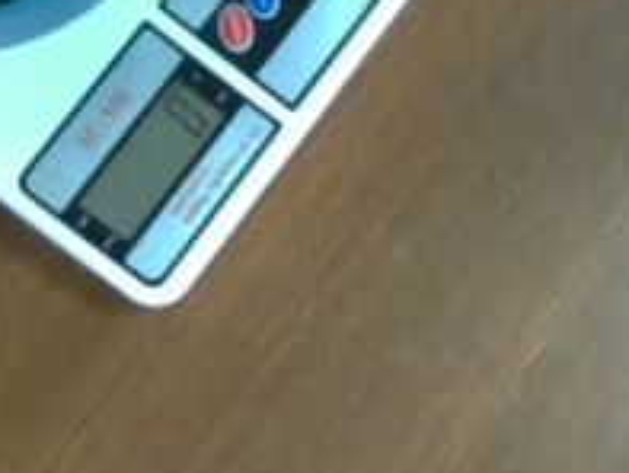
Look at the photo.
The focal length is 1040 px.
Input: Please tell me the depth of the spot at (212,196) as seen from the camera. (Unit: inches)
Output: 13.1 inches.
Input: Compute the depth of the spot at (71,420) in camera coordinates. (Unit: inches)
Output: 13.0 inches.
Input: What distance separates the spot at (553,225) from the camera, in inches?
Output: 14.0 inches.
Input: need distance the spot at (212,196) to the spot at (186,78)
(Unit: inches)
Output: 1.5 inches.
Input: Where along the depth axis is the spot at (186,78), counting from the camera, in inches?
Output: 13.2 inches.
